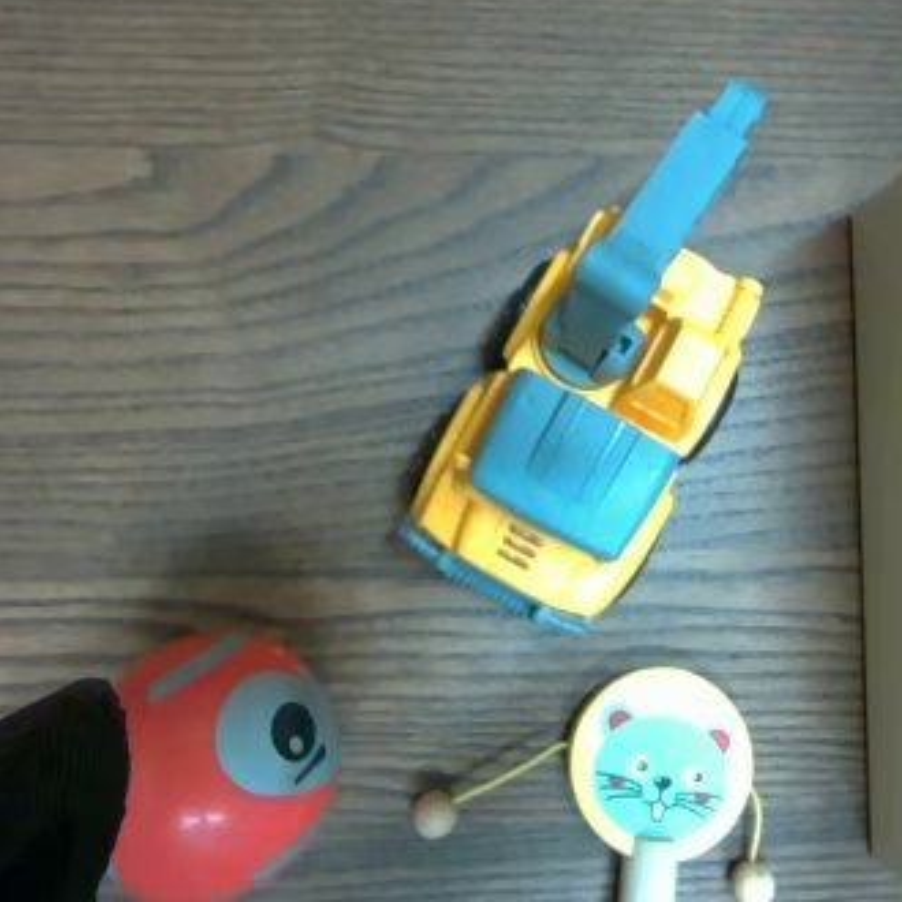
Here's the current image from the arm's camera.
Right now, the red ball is 12 cm from the gripper tips.
